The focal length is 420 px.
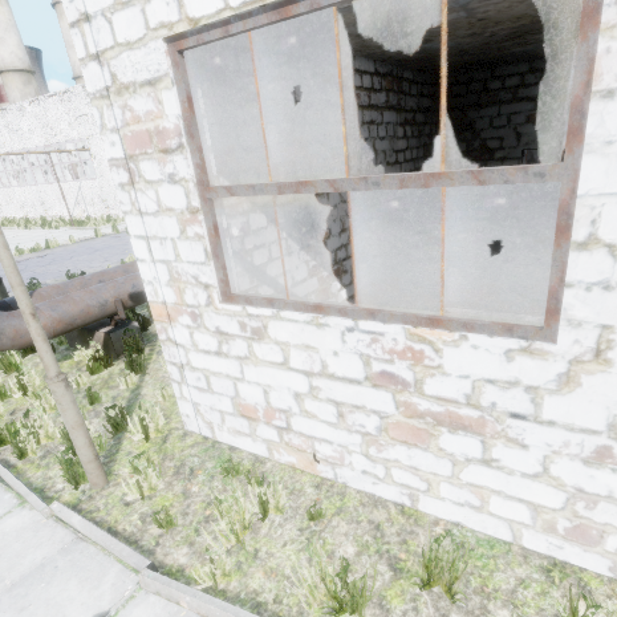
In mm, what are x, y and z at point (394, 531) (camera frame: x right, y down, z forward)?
(747, 1928, 3472)

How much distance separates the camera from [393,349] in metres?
3.23

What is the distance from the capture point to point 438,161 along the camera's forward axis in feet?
37.3

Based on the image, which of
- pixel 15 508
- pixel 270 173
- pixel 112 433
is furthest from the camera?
pixel 270 173

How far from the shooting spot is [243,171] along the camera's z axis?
214 inches

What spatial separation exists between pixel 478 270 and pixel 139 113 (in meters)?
7.27

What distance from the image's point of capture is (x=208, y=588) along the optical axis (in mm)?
3209

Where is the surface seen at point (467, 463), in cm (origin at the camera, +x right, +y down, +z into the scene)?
(126, 123, 320)

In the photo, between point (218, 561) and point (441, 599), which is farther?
point (218, 561)

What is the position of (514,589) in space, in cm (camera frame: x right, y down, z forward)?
(150, 205, 285)

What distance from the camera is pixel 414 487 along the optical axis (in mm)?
3584

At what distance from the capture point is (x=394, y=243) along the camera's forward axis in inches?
375

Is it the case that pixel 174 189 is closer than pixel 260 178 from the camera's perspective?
Yes

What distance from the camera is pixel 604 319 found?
2.36 metres

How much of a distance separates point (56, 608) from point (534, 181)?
176 inches

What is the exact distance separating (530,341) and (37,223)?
36.7 meters

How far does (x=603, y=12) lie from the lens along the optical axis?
200cm

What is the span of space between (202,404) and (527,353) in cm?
359

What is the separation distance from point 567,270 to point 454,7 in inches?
170

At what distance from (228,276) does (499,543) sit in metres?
3.31

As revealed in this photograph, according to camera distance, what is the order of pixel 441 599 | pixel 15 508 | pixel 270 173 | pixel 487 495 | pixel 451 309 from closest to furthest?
pixel 441 599 → pixel 487 495 → pixel 15 508 → pixel 270 173 → pixel 451 309

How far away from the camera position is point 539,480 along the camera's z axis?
2.90 metres

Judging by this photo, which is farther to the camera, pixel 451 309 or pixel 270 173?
pixel 451 309
